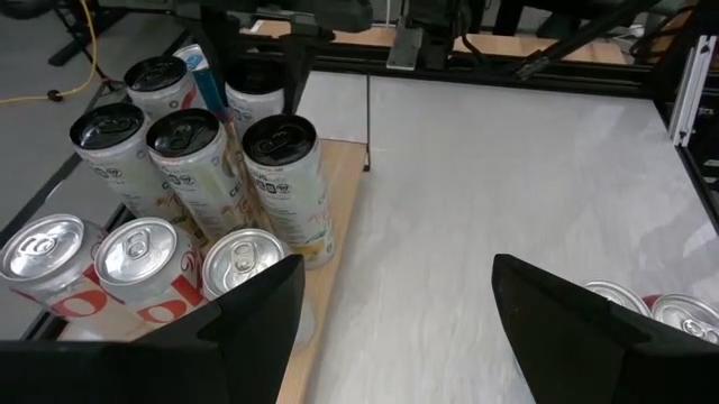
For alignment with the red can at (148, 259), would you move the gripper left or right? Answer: Left
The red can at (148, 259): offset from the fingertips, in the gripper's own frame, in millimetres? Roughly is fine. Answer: Left by 155 mm, then down by 62 mm, then forward by 120 mm
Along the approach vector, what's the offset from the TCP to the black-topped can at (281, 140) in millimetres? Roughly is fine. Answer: 165 mm
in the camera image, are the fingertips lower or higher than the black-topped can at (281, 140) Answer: Lower
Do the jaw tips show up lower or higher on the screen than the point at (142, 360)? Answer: Higher
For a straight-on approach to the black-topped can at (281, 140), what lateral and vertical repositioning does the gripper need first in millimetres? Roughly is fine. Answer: Left by 69 mm, then up by 10 mm
